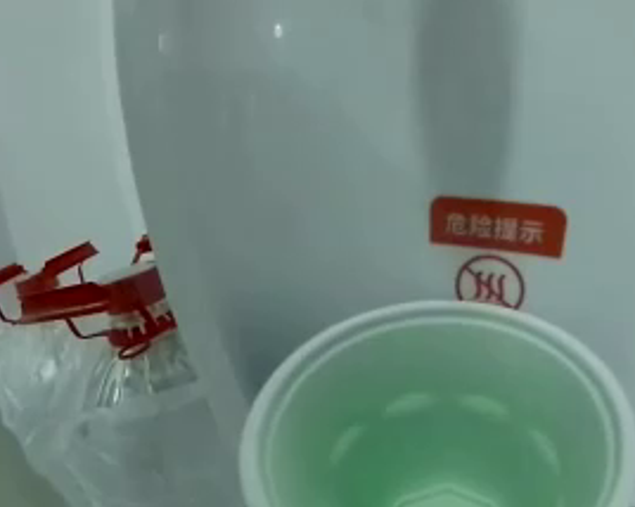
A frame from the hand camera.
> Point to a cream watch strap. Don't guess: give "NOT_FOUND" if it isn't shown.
NOT_FOUND
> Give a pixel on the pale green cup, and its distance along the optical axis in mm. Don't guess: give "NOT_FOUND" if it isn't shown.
<437, 470>, 82 millimeters
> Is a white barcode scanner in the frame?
no
